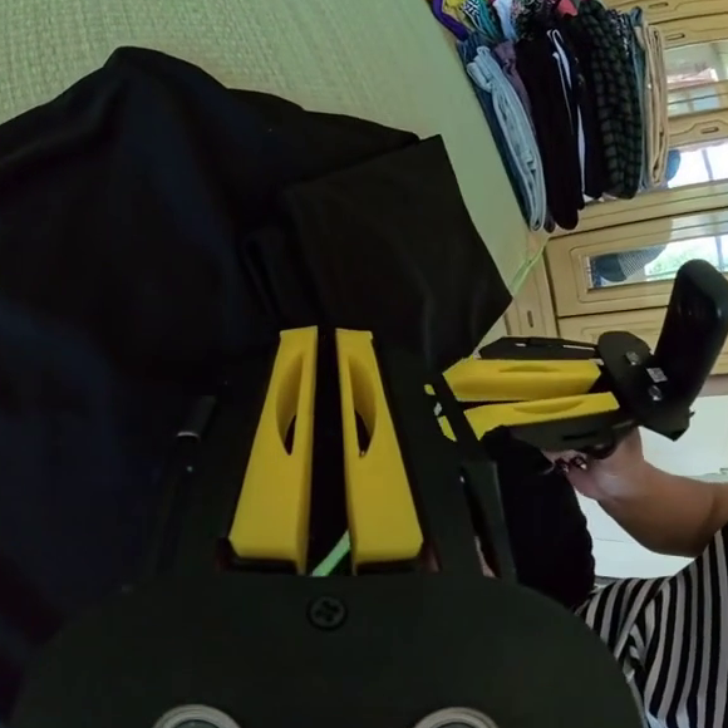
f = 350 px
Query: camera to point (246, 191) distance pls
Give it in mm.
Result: approximately 237 mm
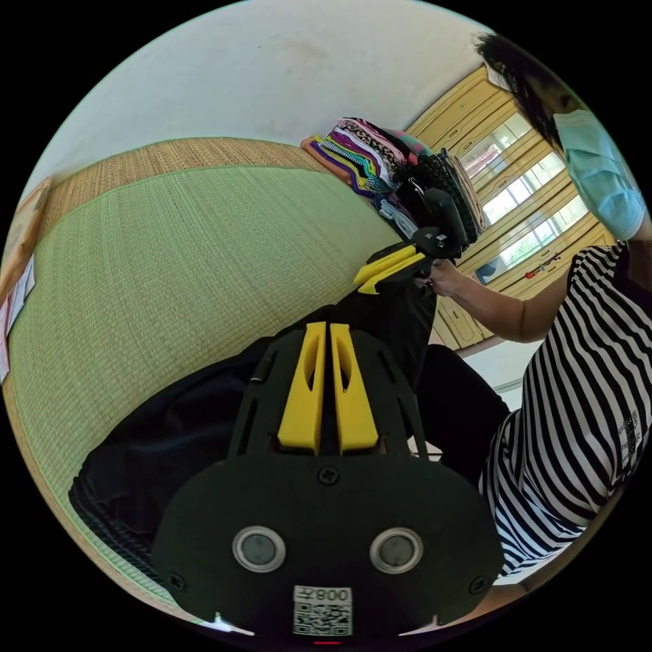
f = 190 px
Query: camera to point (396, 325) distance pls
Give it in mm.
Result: approximately 488 mm
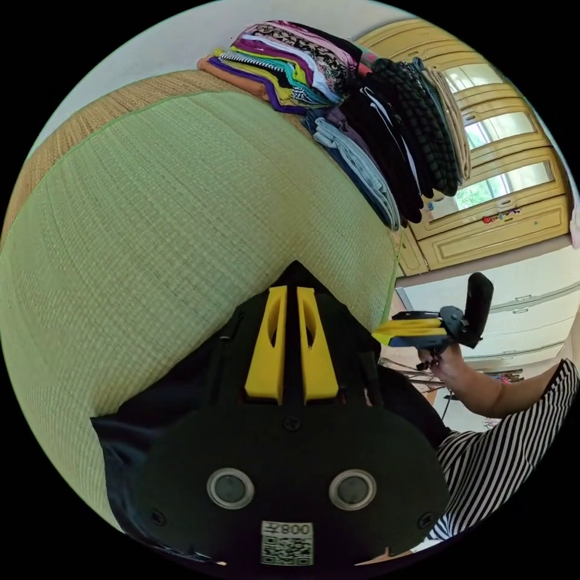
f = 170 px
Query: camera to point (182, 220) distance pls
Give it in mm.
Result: approximately 224 mm
